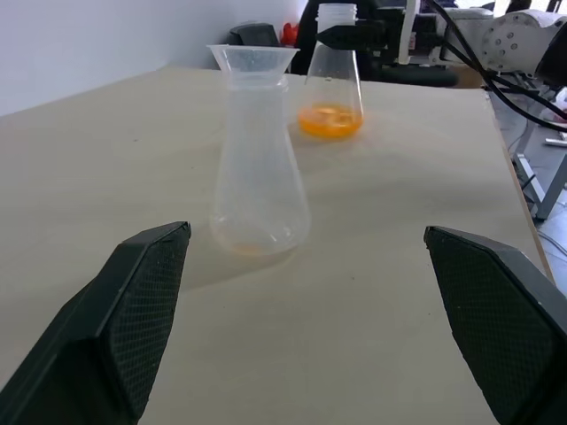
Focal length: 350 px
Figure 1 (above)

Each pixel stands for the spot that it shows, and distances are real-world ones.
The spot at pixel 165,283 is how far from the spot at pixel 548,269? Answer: ~29.6 cm
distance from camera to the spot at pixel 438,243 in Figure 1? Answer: Estimated at 9.7 cm.
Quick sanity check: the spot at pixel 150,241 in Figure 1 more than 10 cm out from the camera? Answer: no
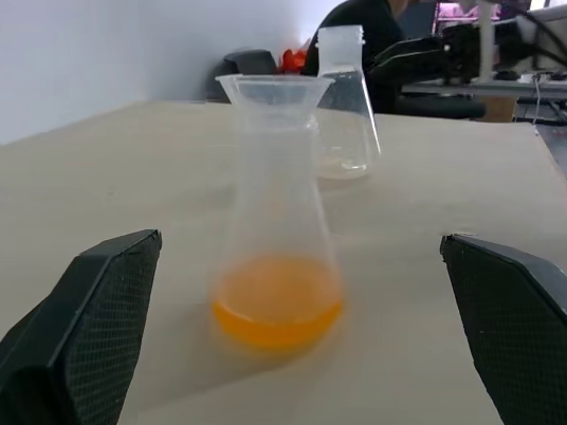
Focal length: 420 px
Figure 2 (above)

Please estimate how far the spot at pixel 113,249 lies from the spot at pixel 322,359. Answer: That's roughly 18.6 cm.
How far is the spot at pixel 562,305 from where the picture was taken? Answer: Looks like 6.5 cm.
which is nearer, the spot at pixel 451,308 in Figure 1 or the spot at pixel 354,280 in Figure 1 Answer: The nearer one is the spot at pixel 451,308 in Figure 1.
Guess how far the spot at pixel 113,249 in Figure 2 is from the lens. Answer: The spot at pixel 113,249 in Figure 2 sits about 7.9 cm away.
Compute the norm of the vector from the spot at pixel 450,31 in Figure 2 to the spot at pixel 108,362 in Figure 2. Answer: Just about 43.3 cm.
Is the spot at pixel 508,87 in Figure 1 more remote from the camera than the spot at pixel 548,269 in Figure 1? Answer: yes
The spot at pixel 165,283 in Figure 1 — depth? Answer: The depth is 8.2 cm.
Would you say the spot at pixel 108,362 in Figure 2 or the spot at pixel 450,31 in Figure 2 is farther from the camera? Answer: The spot at pixel 450,31 in Figure 2 is further away.
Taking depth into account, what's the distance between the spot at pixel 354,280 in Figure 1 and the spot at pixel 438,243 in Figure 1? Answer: About 16.5 cm.
